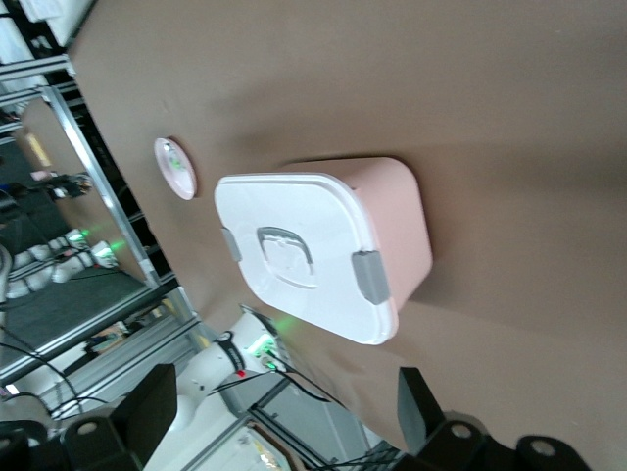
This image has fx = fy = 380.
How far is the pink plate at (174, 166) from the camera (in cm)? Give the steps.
Real span: about 17.9 cm
Edge pixels: (161, 138), (191, 198)
Apparent span = sqrt((191 - 161)^2 + (198 - 138)^2) = 67 px
Depth = focal length * real span / apparent span = 380 * 17.9 / 67 = 101.5 cm
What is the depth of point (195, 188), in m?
1.048
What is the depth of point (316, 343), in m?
0.985
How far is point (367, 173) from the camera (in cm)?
46.1
